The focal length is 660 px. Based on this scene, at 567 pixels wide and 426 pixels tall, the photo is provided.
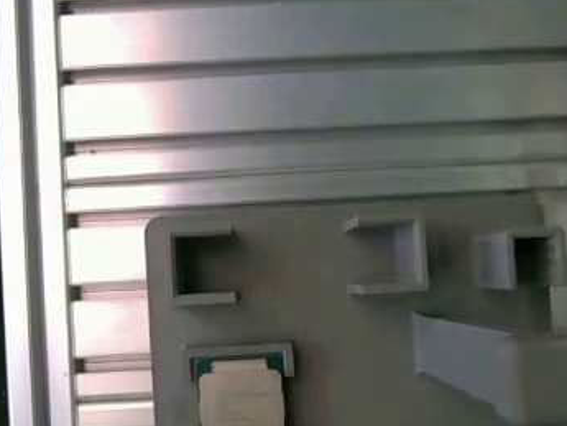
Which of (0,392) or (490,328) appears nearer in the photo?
(490,328)

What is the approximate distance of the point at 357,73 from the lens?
37.2 centimetres

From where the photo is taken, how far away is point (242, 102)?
36.6cm

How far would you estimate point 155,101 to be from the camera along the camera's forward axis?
363 millimetres

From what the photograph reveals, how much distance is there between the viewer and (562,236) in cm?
32.5

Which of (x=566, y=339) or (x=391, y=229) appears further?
(x=391, y=229)

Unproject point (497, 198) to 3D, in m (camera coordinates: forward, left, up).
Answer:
(0.369, -0.117, 0.008)

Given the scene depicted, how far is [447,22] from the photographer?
0.38 meters

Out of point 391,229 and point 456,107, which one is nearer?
point 391,229

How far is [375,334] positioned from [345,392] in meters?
0.04

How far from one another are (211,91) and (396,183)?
115mm

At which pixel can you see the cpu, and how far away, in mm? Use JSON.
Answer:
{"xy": [242, 402], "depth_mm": 329}

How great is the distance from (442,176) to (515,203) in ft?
0.14

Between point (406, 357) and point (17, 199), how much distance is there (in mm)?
230

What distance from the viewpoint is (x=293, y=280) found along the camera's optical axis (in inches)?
13.89

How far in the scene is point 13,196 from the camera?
35.1cm

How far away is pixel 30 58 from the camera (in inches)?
14.31

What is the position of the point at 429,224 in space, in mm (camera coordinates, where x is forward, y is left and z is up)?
(363, -79, -7)
